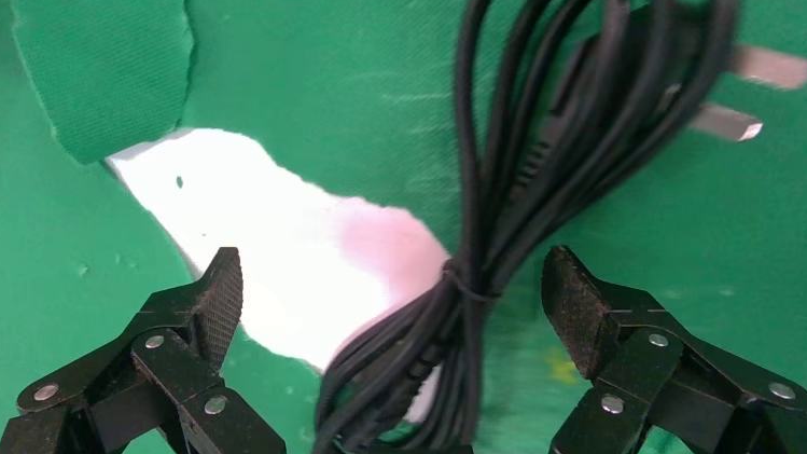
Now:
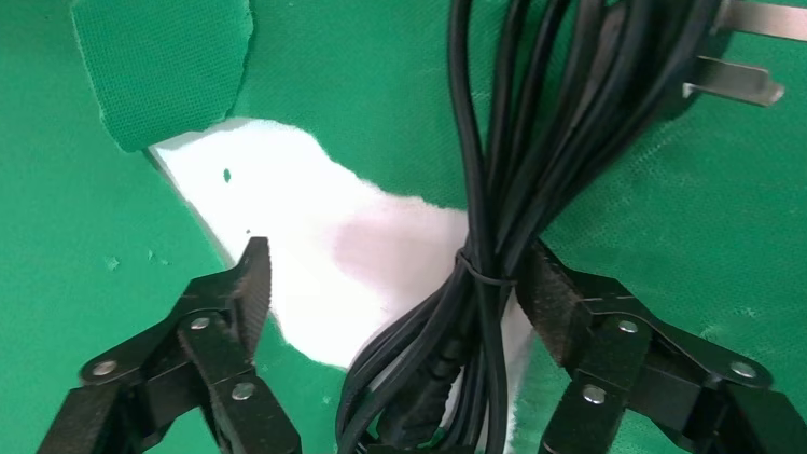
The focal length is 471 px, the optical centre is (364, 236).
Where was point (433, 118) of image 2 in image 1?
[370, 122]
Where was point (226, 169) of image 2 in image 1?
[178, 177]
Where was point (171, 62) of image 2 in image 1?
[117, 77]
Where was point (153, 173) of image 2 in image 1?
[111, 182]
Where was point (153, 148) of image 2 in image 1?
[109, 159]
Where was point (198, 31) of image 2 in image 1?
[141, 47]
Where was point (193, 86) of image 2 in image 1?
[140, 100]
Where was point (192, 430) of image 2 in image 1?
hidden
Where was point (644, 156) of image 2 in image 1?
hidden
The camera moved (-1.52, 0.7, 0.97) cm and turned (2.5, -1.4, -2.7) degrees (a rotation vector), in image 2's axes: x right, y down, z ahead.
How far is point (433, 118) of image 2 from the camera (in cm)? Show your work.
Match in image 1: (370, 122)
Lens distortion: small
With the camera's turn undone = (370, 122) rotated by (-2.5, 1.4, 2.7) degrees = (386, 144)
Parallax in x = 386 − 433 = -47 px
Pixels from centre = 386 − 364 = 22 px
Depth = (focal length × move right − pixels from centre × move ahead) / parallax = (471 × (-1.52) − 22 × 0.97) / (-47) = (-715.92 − 21.34) / (-47) = -737.26 / (-47) = 15.7 cm
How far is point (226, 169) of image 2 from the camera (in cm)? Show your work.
Match in image 1: (178, 177)
Lens distortion: small
With the camera's turn undone = (178, 177) rotated by (-2.5, 1.4, 2.7) degrees = (194, 190)
Parallax in x = 194 − 226 = -32 px
Pixels from centre = 194 − 364 = -170 px
Depth = (focal length × move right − pixels from centre × move ahead) / parallax = (471 × (-1.52) − (-170) × 0.97) / (-32) = (-715.92 − (-164.9)) / (-32) = -551.02 / (-32) = 17.2 cm
